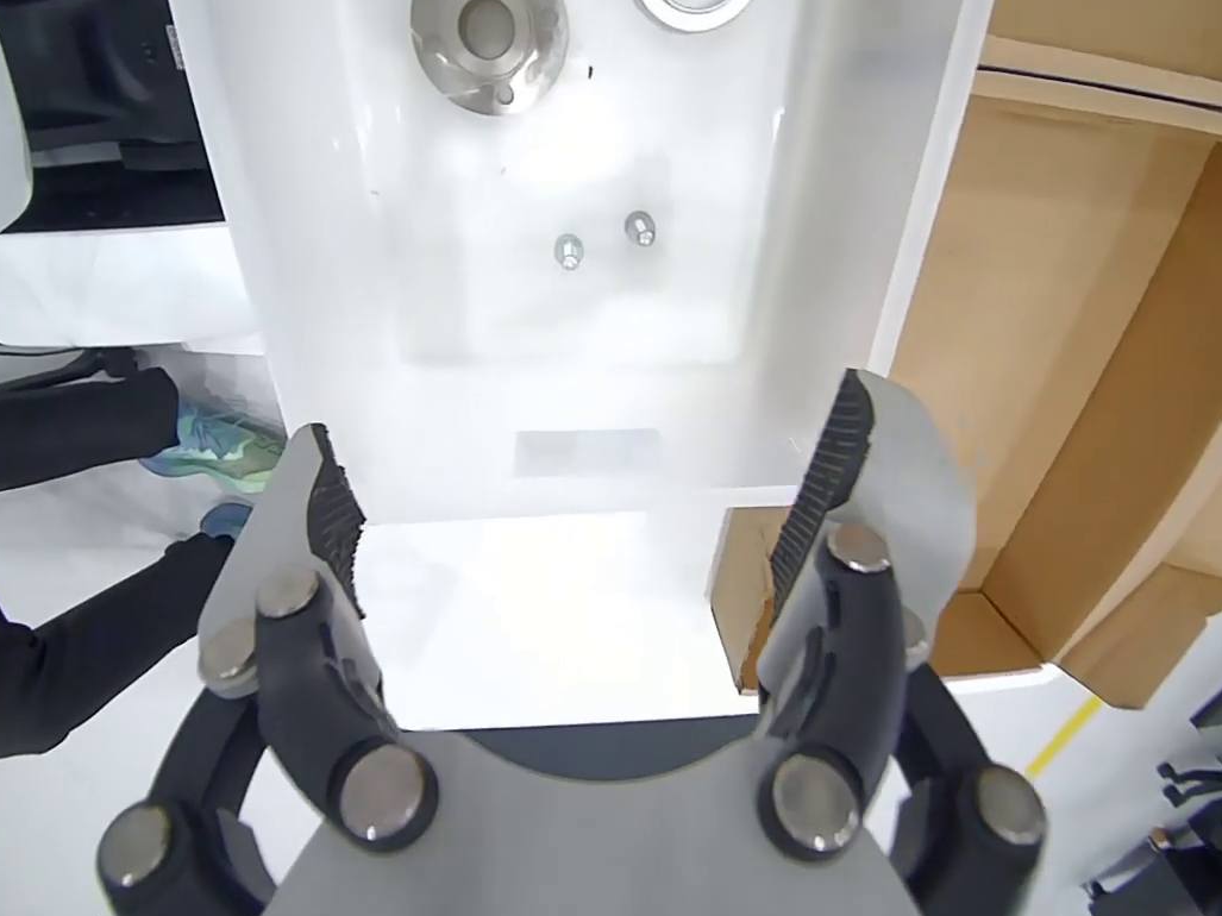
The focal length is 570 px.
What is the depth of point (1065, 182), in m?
0.254
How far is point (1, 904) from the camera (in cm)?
222.1
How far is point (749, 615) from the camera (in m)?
0.315
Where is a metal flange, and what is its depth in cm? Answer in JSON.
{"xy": [486, 23], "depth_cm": 19.0}
